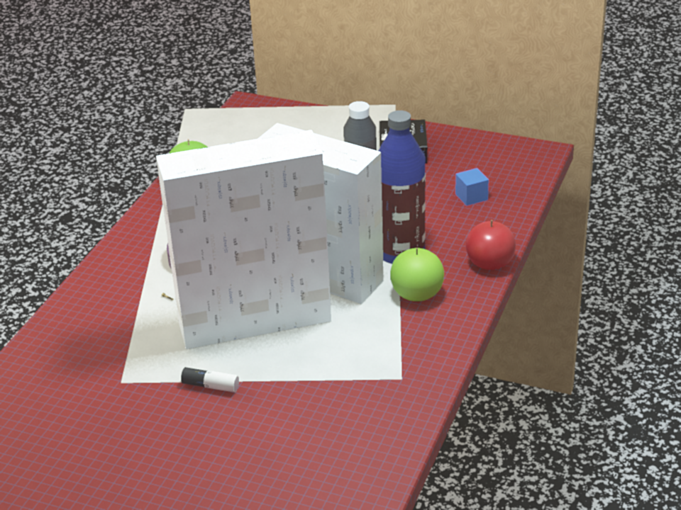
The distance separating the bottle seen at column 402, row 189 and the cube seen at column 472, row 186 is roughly 0.20 meters.
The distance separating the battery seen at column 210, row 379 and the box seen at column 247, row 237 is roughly 0.18 meters.
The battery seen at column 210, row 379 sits 1.66 meters from the camera.
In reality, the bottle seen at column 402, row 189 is 0.06 meters wide.
